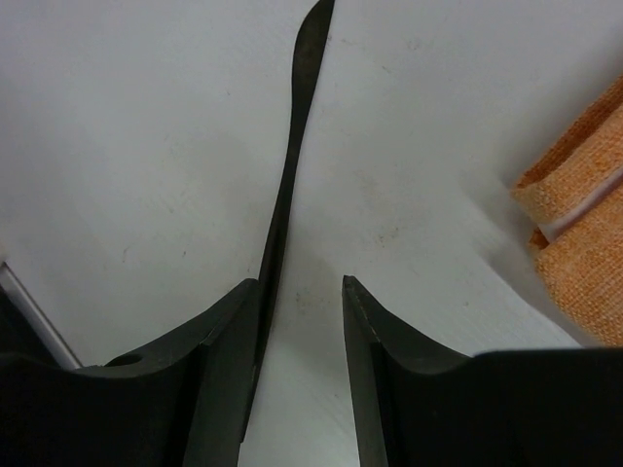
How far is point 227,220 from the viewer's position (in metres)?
0.18

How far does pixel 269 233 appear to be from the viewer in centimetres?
17.6

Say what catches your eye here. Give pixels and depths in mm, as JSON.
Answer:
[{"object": "knife", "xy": [293, 146], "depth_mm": 176}, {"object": "orange placemat", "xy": [584, 234], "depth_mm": 123}]

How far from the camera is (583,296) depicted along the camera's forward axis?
0.13 m

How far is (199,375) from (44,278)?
0.610ft

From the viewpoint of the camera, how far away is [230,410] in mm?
97

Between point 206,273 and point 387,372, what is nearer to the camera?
point 387,372

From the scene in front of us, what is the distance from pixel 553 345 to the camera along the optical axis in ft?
0.48

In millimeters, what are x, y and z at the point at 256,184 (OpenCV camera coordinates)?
(-27, -24, 181)

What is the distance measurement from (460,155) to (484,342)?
0.08 m

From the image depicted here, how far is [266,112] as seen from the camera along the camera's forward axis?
0.18m

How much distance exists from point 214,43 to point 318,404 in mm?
179

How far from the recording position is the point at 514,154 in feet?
0.50

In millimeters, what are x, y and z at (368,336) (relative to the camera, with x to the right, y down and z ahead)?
(13, 23, 88)

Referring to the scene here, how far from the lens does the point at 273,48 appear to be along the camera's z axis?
0.18 metres

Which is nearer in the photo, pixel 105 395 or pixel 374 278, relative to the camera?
pixel 105 395

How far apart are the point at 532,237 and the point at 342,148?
0.279ft

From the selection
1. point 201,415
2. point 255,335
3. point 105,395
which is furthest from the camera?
point 255,335
